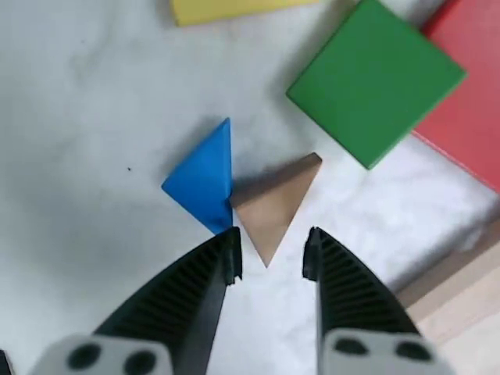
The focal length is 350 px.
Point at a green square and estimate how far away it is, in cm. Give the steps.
Pixel: (374, 82)
Endpoints: (328, 40), (418, 122)
Apparent size = sqrt((418 - 328)^2 + (122 - 40)^2) = 122 px
Physical size ≈ 4.0 cm
Distance = focal length * physical size / apparent size = 350 * 4.0 / 122 = 11.5 cm
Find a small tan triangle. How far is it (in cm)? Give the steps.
Pixel: (273, 207)
Endpoints: (243, 184), (296, 212)
Apparent size = sqrt((296 - 243)^2 + (212 - 184)^2) = 60 px
Physical size ≈ 2.5 cm
Distance = focal length * physical size / apparent size = 350 * 2.5 / 60 = 14.6 cm
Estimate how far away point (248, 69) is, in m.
0.126
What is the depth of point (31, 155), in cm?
14.4
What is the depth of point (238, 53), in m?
0.124
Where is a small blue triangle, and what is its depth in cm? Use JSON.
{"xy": [205, 181], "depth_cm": 13.6}
